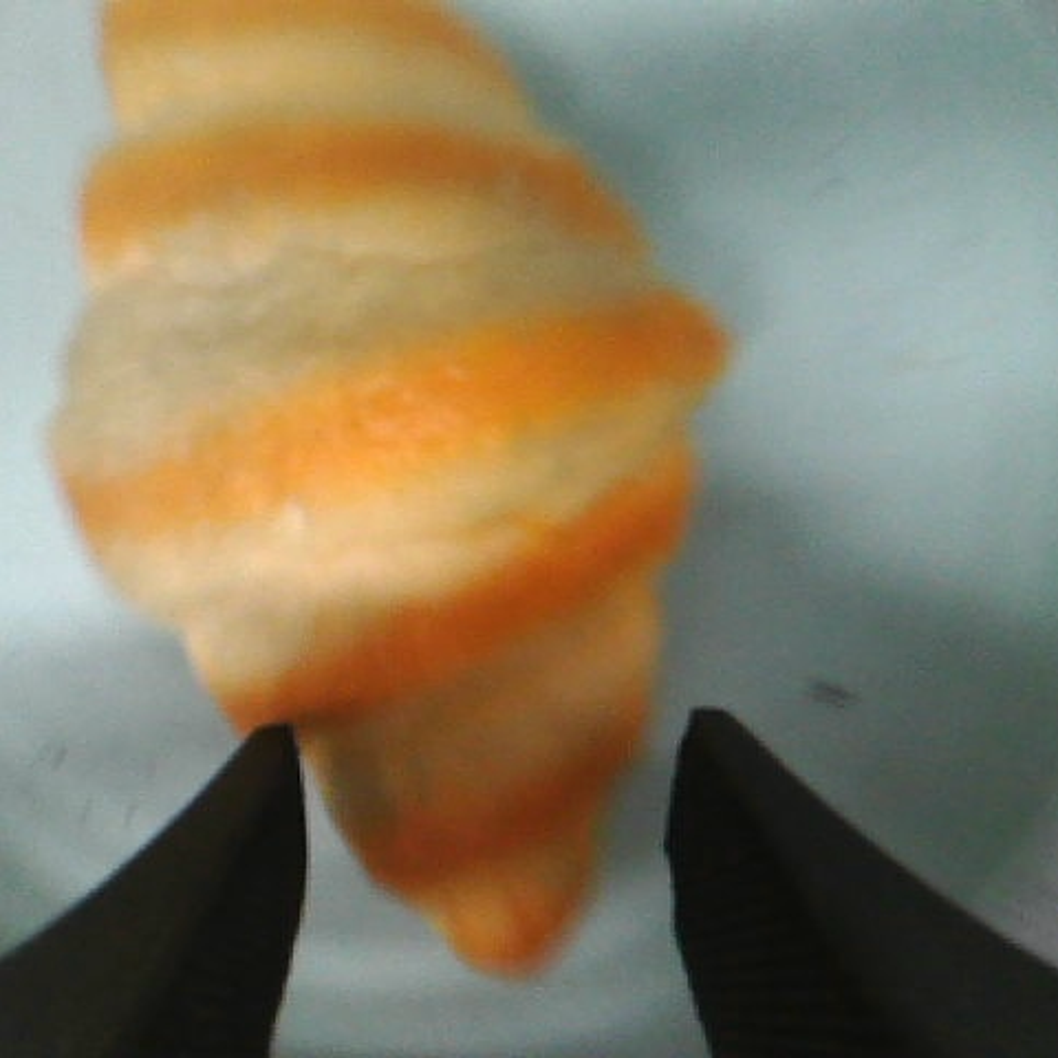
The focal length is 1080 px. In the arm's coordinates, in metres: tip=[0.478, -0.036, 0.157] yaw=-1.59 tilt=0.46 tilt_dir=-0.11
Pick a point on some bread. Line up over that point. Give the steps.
Bread: at (369, 474)
Where the gripper would land: (502, 786)
Error right in the picture: about -0.015 m
Error up in the picture: about 0.036 m
Picture right, in the arm's axes = (cos(yaw), sin(yaw)) = (cos(-1.59), sin(-1.59)) = (-0.019, -1.000)
Picture up, in the arm's axes = (-sin(yaw), cos(yaw)) = (1.000, -0.019)
Move = error right * picture right + error up * picture up = -0.015 * (-0.019, -1.000) + 0.036 * (1.000, -0.019) = (0.036, 0.014) m
Goal = tip + move = (0.478, -0.036) + (0.036, 0.014) = (0.514, -0.022) m
Distance to move = sqrt(0.036^2 + 0.014^2) = 0.039 m
Lined up already (within 0.02 m)? 0.039 >= 0.02, so no
